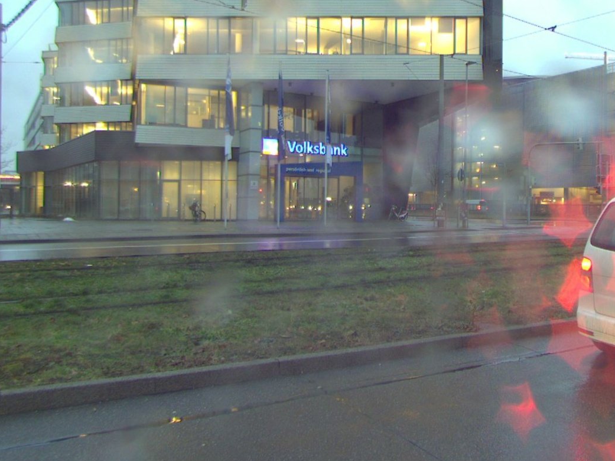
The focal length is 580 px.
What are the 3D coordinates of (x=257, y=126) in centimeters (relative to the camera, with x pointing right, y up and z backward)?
(-301, 618, -3593)

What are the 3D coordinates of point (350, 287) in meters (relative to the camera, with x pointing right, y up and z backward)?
(0.62, -0.77, -8.31)

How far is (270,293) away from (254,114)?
28657 mm

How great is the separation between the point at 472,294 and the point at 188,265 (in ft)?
19.4

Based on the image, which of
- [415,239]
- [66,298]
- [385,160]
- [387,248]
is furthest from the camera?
[385,160]

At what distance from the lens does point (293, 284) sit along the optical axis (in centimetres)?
913

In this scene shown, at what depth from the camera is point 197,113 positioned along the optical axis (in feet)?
134

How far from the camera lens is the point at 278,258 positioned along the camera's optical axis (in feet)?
44.7

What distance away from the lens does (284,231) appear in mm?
22625

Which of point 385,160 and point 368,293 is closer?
point 368,293

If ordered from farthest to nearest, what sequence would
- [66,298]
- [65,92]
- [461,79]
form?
[65,92] → [461,79] → [66,298]

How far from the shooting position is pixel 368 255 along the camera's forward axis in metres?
13.9

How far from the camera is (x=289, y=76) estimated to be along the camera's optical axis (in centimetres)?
3492

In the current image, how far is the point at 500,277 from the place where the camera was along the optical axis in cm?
964

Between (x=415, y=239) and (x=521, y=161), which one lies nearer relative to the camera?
(x=415, y=239)

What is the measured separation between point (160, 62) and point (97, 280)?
28342 mm

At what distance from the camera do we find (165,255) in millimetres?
13915

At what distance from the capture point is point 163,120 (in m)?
36.3

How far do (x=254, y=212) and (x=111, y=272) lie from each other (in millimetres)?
25970

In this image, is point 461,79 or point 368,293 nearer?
point 368,293

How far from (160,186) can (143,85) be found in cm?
642

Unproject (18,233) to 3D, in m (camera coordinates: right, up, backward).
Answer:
(-8.74, -0.05, -18.44)

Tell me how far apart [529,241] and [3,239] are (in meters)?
16.0
